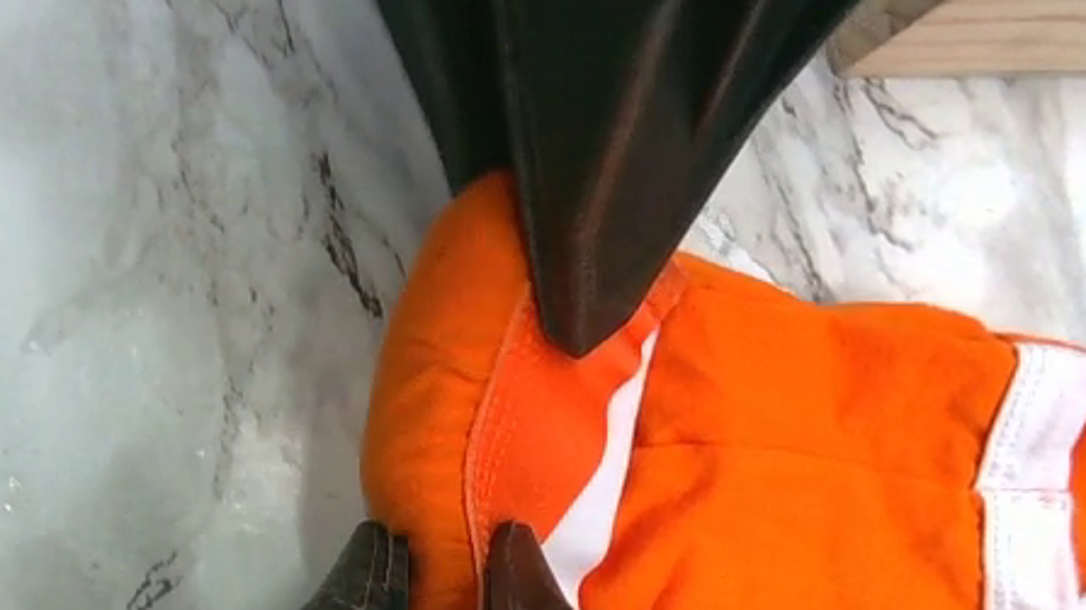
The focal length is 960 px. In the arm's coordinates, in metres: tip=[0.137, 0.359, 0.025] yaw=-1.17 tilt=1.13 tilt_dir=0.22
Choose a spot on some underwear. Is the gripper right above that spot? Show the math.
Underwear: at (812, 509)
Where the gripper would land: (428, 558)
Error right in the picture ≈ 0.070 m
Error up in the picture ≈ 0.009 m
Picture right, in the arm's axes = (cos(yaw), sin(yaw)) = (cos(-1.17), sin(-1.17)) = (0.390, -0.921)
Picture up, in the arm's axes = (-sin(yaw), cos(yaw)) = (0.921, 0.390)
Move = error right × picture right + error up × picture up = 0.070 × (0.390, -0.921) + 0.009 × (0.921, 0.390) = (0.036, -0.061) m
New position = tip + move = (0.137, 0.359) + (0.036, -0.061) = (0.173, 0.298) m
Length of the move = √(0.036² + (-0.061)²) = 0.071 m
Lined up (within 0.02 m)? 0.071 ≥ 0.02, so no
